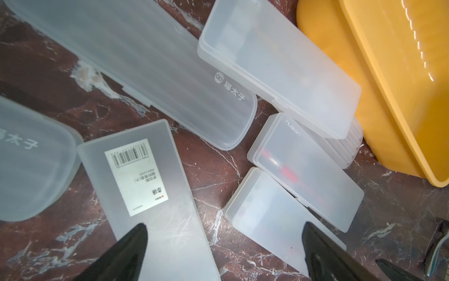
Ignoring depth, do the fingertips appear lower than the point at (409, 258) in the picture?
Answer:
no
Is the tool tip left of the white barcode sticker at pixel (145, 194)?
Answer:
no
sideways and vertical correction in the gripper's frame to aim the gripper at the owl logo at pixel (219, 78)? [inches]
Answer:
0.2 inches to the left and 2.7 inches up
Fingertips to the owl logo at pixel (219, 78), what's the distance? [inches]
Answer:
about 5.2 inches
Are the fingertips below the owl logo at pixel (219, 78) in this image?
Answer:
yes
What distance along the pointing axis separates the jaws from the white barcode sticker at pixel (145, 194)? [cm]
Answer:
about 4.0 centimeters
